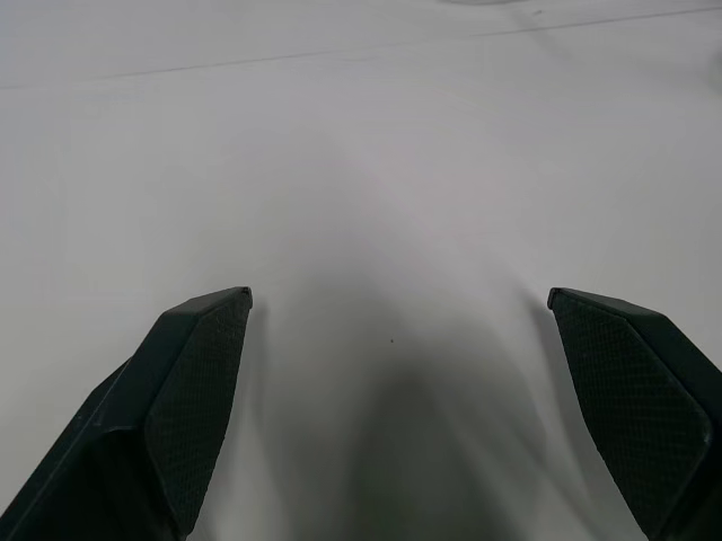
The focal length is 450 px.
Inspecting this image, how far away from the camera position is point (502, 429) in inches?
3.80

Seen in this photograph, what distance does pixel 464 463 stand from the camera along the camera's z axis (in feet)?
0.301

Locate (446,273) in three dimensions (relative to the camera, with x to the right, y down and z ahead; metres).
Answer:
(0.023, 0.001, 0.123)

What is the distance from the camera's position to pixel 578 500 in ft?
0.286

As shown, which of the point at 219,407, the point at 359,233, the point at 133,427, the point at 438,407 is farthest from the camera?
the point at 359,233

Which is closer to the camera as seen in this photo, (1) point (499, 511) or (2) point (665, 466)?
(2) point (665, 466)

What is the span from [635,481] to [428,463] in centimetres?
3.8

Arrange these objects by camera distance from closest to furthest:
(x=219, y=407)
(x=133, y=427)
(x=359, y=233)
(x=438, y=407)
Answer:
(x=133, y=427)
(x=219, y=407)
(x=438, y=407)
(x=359, y=233)

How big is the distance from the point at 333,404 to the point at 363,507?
2.2 centimetres

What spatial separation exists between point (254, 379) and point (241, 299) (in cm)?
2.3

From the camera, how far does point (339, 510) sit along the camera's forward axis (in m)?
0.086

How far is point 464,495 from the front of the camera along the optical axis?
8.8 cm

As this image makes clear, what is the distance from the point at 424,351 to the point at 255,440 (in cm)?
4.4

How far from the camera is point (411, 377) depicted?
0.341ft

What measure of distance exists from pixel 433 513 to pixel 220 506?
0.135ft

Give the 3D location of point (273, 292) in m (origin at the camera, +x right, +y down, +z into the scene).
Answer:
(-0.023, 0.006, 0.118)

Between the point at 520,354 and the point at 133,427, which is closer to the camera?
the point at 133,427

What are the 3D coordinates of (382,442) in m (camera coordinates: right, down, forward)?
(0.005, 0.036, 0.094)

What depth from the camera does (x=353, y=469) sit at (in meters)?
0.090

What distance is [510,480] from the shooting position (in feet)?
0.293

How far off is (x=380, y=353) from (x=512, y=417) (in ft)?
0.107

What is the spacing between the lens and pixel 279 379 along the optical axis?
0.102 meters
